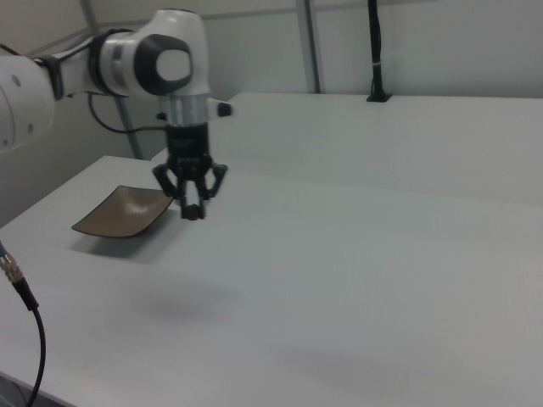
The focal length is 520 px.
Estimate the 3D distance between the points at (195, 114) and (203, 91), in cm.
4.6
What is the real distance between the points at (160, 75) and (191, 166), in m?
0.197
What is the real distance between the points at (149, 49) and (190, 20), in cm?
10.8
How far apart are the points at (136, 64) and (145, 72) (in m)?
0.017
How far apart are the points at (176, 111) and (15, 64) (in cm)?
29.4
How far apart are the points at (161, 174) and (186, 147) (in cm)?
8.4
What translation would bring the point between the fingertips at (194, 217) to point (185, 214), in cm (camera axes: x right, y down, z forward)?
-1.6, -0.6, -0.9
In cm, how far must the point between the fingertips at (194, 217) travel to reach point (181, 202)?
4.0
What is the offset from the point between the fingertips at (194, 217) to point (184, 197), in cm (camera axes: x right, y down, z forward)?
-1.7, -3.6, -1.2
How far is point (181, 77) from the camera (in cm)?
79.2
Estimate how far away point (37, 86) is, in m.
0.596
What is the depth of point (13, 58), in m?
0.599
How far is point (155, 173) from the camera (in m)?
0.925
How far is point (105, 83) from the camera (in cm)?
79.0
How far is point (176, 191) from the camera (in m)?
0.943
